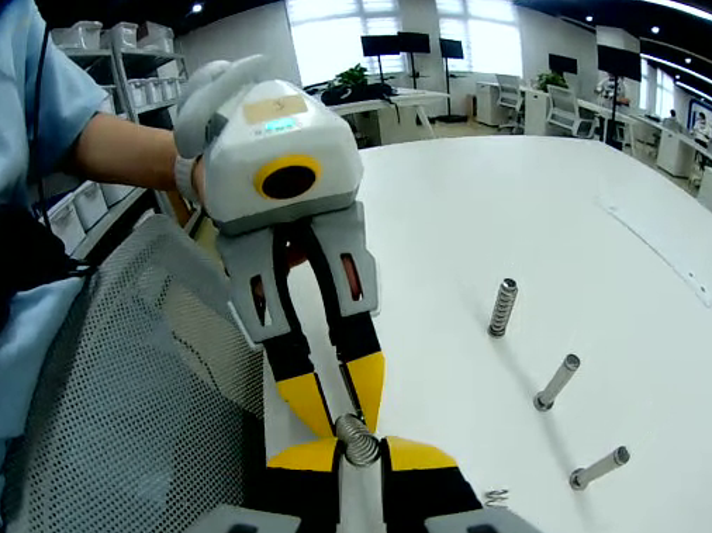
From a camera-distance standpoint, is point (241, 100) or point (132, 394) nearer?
point (241, 100)

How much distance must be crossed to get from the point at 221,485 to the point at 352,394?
0.14 metres

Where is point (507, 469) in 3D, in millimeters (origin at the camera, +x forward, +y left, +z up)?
(150, -105, -137)

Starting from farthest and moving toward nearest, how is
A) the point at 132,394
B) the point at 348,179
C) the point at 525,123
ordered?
1. the point at 525,123
2. the point at 132,394
3. the point at 348,179

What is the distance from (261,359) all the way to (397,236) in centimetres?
23.0

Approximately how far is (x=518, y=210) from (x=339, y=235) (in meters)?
0.37

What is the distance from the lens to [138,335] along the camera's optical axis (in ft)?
0.64

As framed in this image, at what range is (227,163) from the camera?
0.10m

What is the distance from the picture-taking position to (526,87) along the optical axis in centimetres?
295.2

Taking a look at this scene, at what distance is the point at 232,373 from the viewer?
0.887 feet

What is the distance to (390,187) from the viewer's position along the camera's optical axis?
524 millimetres

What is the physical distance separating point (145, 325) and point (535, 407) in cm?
32.8

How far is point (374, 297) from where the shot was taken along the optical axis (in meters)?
0.16

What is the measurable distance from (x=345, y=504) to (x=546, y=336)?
224mm

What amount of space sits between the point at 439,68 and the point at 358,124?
1.88 m

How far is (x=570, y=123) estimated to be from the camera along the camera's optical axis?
2394mm

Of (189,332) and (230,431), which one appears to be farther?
(189,332)

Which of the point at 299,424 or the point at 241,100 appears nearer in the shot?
the point at 241,100

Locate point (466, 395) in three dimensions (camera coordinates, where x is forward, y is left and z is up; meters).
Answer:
(0.204, -0.086, -0.099)

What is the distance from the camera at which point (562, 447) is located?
0.487 feet

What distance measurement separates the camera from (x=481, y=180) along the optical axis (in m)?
0.51

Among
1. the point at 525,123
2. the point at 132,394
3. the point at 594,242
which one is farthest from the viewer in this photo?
the point at 525,123

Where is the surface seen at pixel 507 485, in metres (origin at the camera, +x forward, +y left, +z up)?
(0.140, -0.103, -0.145)
